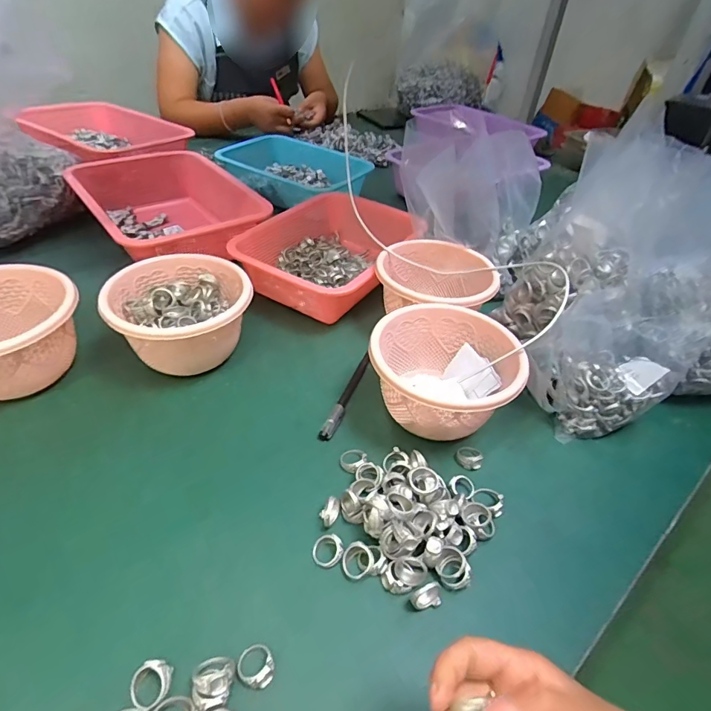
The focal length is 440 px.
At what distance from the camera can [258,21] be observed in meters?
1.12

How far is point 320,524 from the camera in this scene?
1.224 ft

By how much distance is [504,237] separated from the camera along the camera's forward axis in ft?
2.20

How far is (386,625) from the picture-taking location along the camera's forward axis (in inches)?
12.60

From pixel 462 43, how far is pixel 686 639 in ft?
5.63

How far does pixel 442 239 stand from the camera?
1.950ft

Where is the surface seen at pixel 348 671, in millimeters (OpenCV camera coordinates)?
(-5, 215, 299)

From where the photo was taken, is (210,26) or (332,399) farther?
(210,26)

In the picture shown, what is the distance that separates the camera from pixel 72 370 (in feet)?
1.60

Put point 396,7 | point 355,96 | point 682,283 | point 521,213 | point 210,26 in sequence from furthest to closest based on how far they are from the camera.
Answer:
point 355,96 > point 396,7 > point 210,26 > point 521,213 > point 682,283

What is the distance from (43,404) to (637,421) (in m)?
0.63

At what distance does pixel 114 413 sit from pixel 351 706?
1.106ft

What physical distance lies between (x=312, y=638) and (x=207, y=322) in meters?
0.30

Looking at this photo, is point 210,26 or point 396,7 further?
point 396,7

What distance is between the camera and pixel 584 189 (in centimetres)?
63.3

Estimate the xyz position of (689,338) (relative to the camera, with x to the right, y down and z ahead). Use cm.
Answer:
(35.9, -1.8, 47.2)

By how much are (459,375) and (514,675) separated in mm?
313

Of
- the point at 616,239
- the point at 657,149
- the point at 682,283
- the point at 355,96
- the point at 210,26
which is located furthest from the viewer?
the point at 355,96

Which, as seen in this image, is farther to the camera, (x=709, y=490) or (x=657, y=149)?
(x=709, y=490)

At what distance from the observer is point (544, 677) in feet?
0.69

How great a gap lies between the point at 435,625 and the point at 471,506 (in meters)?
0.10

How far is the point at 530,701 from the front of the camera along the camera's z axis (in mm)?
178

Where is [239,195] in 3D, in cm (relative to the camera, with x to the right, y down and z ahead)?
(-18.9, -26.1, 71.3)
